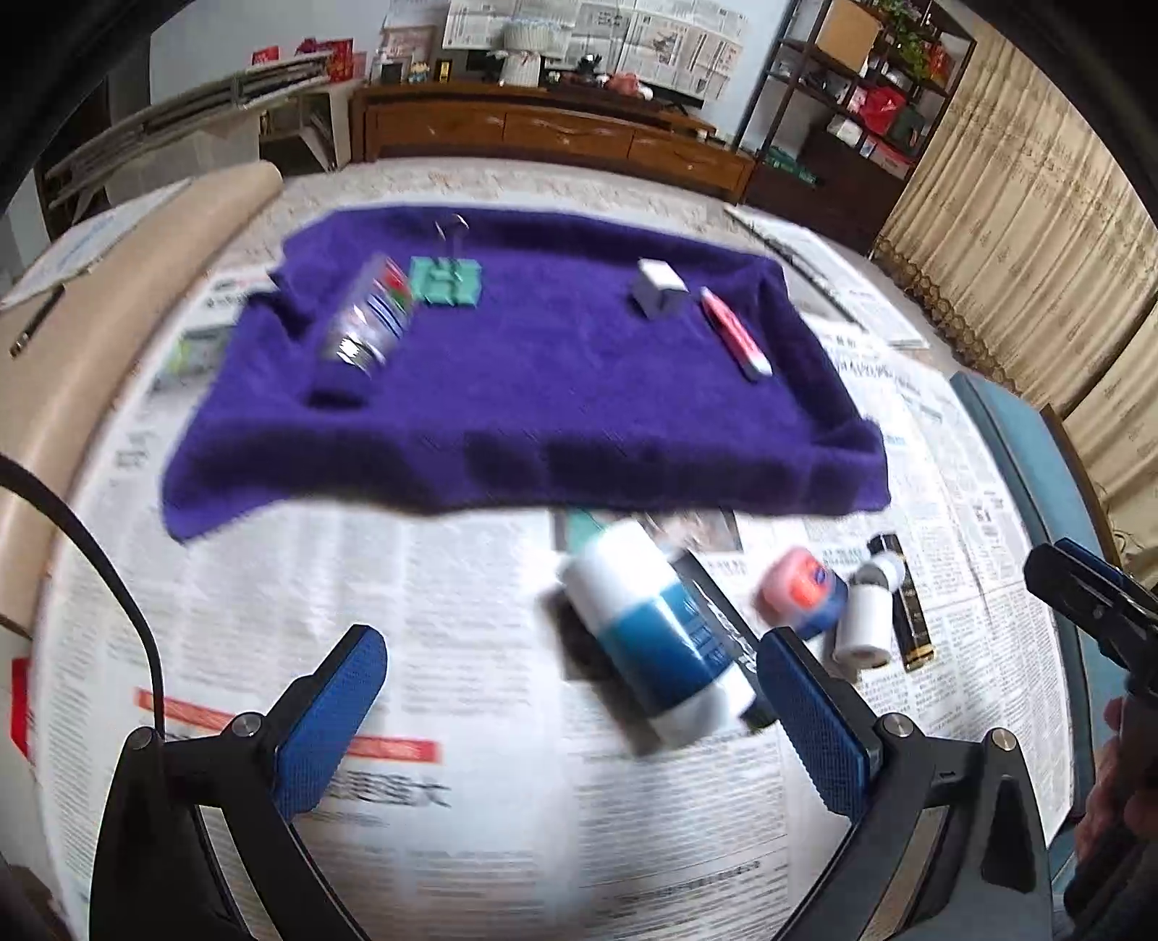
| true distance the white-and-blue Vaseline jar located at (621, 583) to the newspaper located at (504, 795) | 8.3 cm |
| larger camera distance the wooden sideboard located at (588, 129) or the green binder clip located at (448, 282) | the wooden sideboard |
| closest between the purple towel located at (548, 393) and the white-and-blue Vaseline jar located at (621, 583) | the white-and-blue Vaseline jar |
| the white-and-blue Vaseline jar located at (621, 583) width across | 3.2 cm |
| the newspaper located at (504, 795) observed depth | 12.4 cm |
